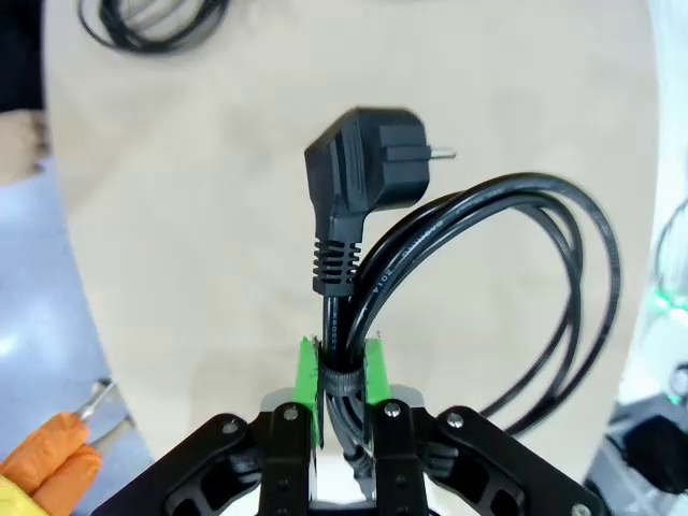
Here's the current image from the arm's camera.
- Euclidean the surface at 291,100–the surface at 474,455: 274 mm.
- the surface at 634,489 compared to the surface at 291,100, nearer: The surface at 291,100.
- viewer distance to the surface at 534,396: 382 mm.
